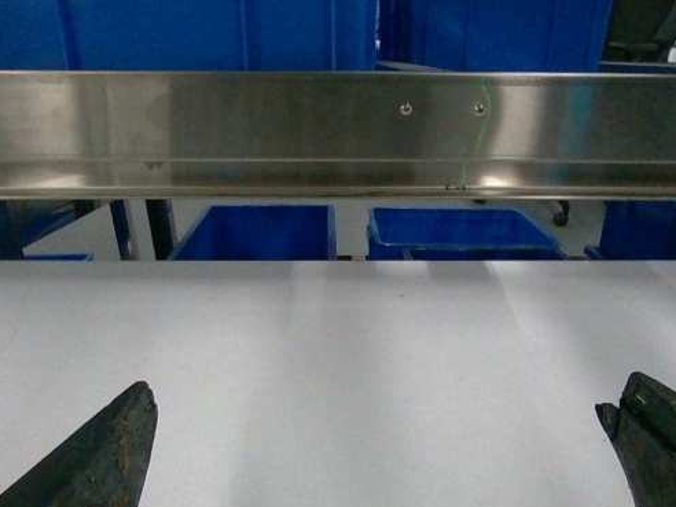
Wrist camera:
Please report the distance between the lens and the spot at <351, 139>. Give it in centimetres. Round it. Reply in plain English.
From the viewpoint of this photo, the spot at <351, 139> is 44 centimetres away.
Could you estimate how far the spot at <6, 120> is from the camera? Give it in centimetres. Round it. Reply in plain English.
The spot at <6, 120> lies at roughly 42 centimetres from the camera.
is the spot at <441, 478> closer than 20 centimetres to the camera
nope
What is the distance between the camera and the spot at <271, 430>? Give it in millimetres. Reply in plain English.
From the viewpoint of this photo, the spot at <271, 430> is 352 millimetres away.
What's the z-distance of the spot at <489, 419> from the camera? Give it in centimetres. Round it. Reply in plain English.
The spot at <489, 419> appears at a camera distance of 36 centimetres.
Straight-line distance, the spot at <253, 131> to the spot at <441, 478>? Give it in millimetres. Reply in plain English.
As the crow flies, the spot at <253, 131> to the spot at <441, 478> is 280 millimetres.
